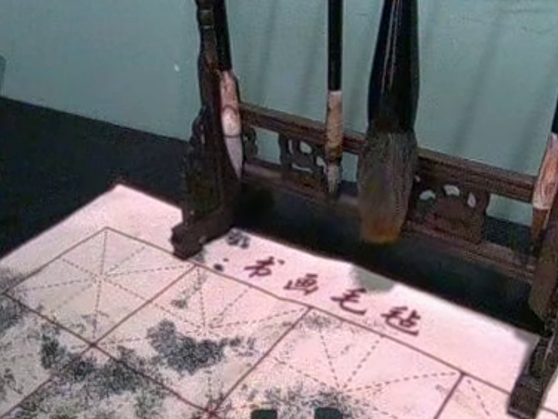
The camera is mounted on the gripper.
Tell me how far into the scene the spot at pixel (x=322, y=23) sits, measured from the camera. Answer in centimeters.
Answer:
roughly 46.6 cm
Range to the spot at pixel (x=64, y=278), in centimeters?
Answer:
roughly 42.0 cm
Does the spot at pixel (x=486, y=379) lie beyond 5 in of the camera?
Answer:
yes
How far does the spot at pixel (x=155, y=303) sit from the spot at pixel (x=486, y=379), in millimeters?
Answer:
roughly 211 mm
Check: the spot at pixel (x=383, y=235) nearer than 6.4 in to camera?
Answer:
no
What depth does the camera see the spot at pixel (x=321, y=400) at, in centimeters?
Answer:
roughly 30.9 cm
